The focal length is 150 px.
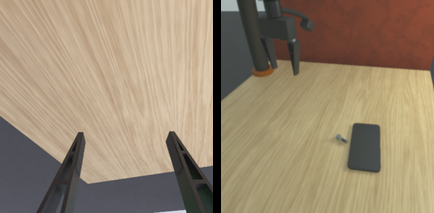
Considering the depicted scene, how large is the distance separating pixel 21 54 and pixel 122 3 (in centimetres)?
15.7

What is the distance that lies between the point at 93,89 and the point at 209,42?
188mm

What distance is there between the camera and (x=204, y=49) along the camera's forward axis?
0.20m

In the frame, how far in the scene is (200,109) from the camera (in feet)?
0.94

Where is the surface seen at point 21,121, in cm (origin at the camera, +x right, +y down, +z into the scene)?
(-18.1, 3.1, 32.5)

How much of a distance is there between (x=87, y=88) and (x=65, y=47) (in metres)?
0.07

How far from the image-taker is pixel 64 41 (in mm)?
206

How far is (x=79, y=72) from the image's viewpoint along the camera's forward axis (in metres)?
0.24

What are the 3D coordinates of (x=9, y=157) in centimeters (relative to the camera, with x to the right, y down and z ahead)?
(-114.3, 60.1, 181.6)

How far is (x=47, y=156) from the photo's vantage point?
5.853 feet

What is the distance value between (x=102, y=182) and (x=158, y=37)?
8.285 feet

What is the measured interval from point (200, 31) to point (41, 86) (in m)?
0.26

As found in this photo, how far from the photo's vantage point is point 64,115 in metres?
0.31

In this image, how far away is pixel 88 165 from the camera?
1.526 ft

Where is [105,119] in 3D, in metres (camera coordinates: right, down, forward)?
(-0.002, 0.026, 0.313)

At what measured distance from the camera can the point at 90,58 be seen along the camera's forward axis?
0.22m

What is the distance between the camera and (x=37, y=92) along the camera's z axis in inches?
10.60
